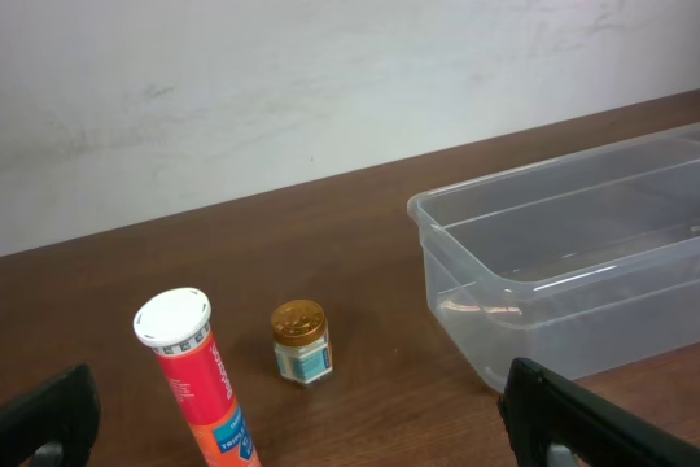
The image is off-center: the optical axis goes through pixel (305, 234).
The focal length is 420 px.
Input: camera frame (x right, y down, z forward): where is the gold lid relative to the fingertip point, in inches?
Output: (-0.1, 1.0, 7.8)
